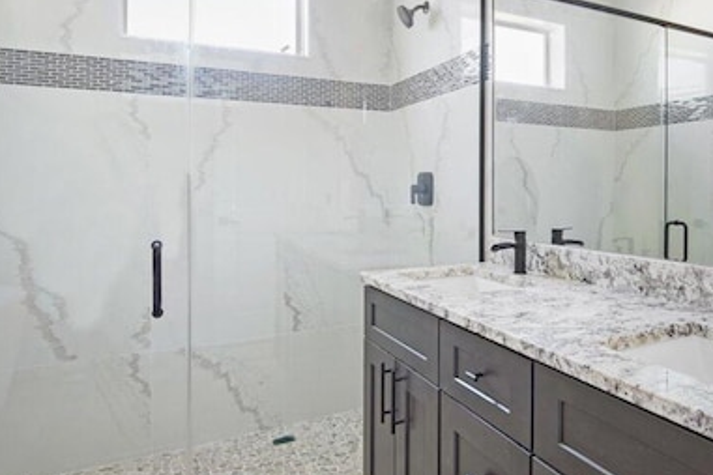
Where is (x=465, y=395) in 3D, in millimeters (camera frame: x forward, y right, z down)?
(1394, 278, 389)

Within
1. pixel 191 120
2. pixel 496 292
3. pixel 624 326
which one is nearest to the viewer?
pixel 624 326

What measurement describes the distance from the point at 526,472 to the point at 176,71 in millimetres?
2022

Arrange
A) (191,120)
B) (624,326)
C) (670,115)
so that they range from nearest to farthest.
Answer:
(624,326), (670,115), (191,120)

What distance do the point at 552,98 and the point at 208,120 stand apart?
4.61ft

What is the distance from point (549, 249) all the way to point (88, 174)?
1816 millimetres

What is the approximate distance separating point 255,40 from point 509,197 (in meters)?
1.33

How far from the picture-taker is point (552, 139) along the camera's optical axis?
6.24 ft

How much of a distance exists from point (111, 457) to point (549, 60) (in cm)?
224

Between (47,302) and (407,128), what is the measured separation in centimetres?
162

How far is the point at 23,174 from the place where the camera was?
2.31 m

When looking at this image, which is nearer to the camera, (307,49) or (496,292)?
(496,292)

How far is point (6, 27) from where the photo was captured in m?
2.32

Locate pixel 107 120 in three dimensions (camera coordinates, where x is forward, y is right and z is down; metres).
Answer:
(2.40, -0.98, -0.48)

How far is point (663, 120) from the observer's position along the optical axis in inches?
56.1

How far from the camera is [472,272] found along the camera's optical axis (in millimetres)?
2160

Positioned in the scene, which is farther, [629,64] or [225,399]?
[225,399]

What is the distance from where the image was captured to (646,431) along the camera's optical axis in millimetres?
831

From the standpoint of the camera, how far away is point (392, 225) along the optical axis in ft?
8.67

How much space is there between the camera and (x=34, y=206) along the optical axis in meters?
2.34

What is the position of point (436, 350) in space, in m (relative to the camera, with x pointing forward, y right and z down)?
(1.54, 0.23, 0.31)

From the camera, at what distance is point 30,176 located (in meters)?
2.32

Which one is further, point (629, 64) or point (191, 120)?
point (191, 120)
